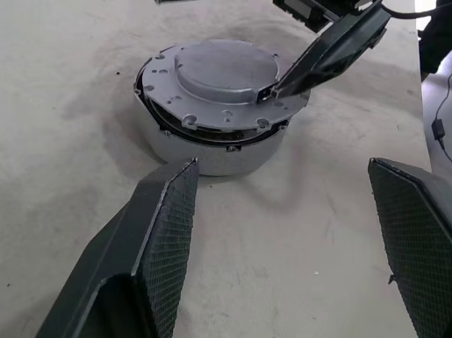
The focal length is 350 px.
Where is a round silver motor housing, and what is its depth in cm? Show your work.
Location: (197, 89)
Opposite edges: (137, 77), (286, 130)
Apparent span = sqrt((286 - 137)**2 + (130 - 77)**2) = 158 px
Physical span ~ 8.4 cm
Depth = focal length * physical span / apparent span = 350 * 8.4 / 158 = 18.6 cm
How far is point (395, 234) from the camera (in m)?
0.086
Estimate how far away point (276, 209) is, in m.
0.175
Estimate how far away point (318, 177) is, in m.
0.194
